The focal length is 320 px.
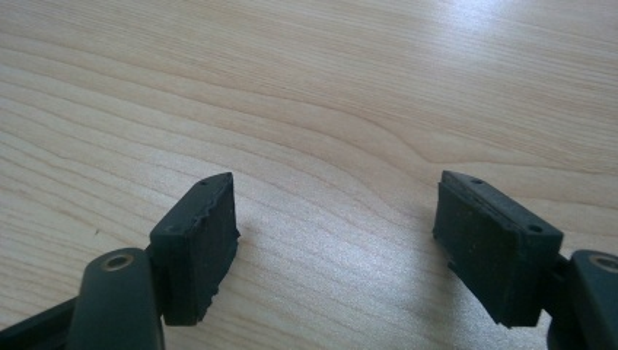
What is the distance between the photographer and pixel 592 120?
0.13 metres

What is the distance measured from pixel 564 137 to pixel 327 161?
9.6cm

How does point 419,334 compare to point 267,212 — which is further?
point 267,212

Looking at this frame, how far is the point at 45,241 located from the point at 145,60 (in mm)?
95

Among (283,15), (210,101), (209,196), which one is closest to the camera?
(209,196)

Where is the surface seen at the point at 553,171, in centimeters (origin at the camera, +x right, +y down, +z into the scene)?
(9.3, -0.1, 11.9)

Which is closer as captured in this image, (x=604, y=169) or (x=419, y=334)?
(x=419, y=334)

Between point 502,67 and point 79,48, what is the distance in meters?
0.21

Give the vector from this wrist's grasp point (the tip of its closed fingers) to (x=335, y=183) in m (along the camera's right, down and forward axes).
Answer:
(0.002, -0.003, 0.008)

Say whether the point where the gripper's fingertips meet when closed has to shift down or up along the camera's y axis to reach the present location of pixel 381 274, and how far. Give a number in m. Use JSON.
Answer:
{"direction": "down", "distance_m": 0.026}

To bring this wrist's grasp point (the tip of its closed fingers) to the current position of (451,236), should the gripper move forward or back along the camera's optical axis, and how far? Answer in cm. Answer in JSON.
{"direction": "back", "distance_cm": 2.7}

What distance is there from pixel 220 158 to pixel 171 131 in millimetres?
27

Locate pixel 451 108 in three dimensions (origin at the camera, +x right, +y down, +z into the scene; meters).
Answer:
(0.061, -0.028, 0.136)

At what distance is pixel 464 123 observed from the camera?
13.2cm

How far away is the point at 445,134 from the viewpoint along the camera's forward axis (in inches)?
5.09

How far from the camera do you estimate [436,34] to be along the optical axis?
0.16 metres

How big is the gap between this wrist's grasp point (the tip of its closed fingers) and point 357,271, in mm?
28

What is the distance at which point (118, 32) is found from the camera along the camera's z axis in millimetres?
172

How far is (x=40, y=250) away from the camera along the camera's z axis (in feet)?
0.36

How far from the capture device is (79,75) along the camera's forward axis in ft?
0.51

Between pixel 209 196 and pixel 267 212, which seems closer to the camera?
pixel 209 196

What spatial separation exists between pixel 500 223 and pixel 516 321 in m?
0.02

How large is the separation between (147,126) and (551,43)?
0.636 ft

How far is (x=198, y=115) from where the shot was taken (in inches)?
5.48

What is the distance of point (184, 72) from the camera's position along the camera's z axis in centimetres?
15.4

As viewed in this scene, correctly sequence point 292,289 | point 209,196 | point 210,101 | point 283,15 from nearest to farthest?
1. point 209,196
2. point 292,289
3. point 210,101
4. point 283,15

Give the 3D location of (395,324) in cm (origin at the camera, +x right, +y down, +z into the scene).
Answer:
(2.7, 4.6, 9.6)
